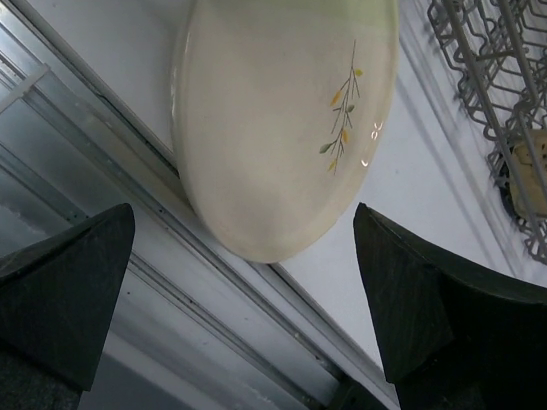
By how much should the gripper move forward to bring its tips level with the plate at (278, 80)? 9.7 cm forward.
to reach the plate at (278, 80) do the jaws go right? Yes.
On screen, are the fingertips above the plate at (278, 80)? No.
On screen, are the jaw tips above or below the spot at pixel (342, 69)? Below.
